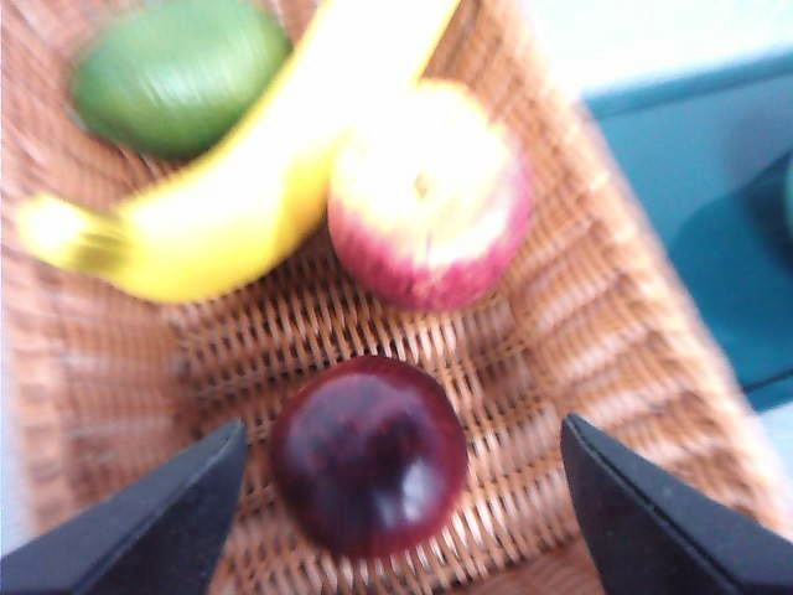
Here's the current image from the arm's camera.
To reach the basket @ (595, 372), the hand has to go right.
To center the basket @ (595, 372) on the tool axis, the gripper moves 0.07 m to the right and 0.02 m down.
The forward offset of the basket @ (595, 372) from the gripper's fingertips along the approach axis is 0.07 m.
